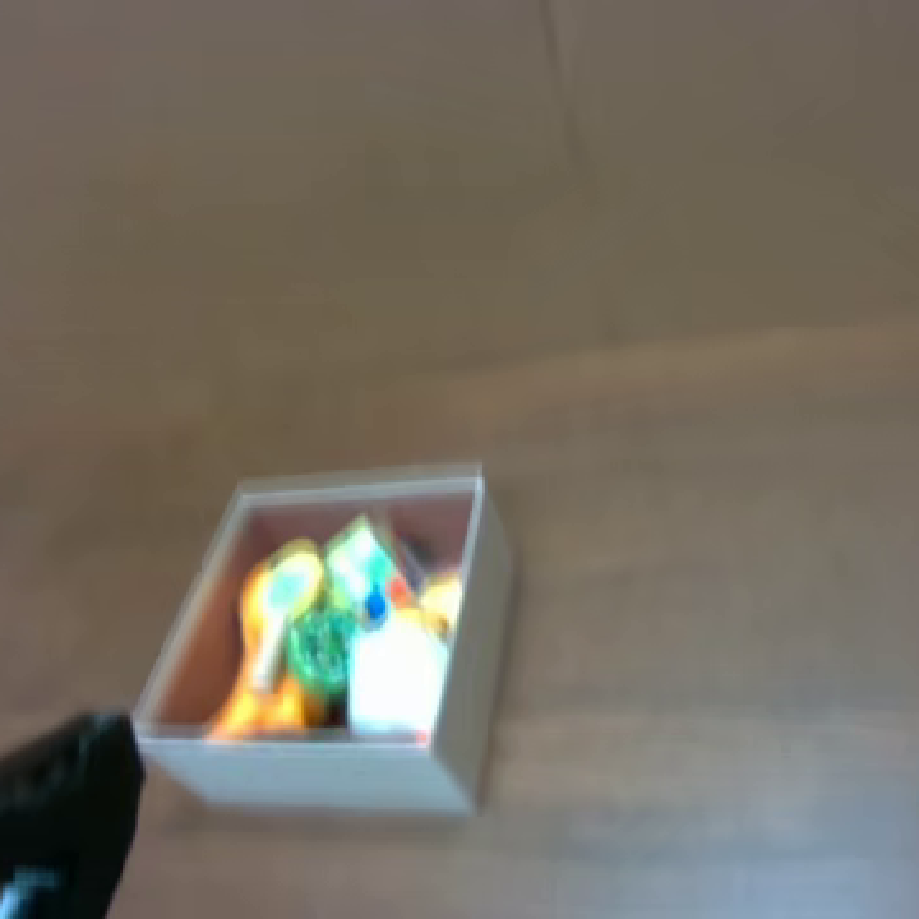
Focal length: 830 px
Is the box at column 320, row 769 positioned less than 33 in from the arm's fingertips? (yes/no)
yes
